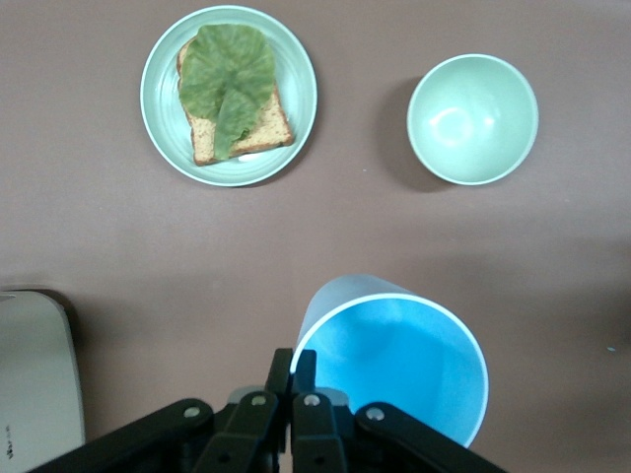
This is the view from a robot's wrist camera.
What depth would a depth sensor at the camera report for the surface at <284, 197>?
a. 460 mm
b. 1436 mm
c. 813 mm
d. 260 mm
Answer:
a.
Estimate depth: the surface at <98, 418>.
a. 149 mm
b. 268 mm
c. 82 mm
d. 485 mm
Answer:
d.
Give the depth of the surface at <556, 36> relative to the camera.
a. 442 mm
b. 100 mm
c. 210 mm
Answer:
a.
distance camera the surface at <190, 44>
a. 646 mm
b. 423 mm
c. 988 mm
d. 277 mm
Answer:
b.
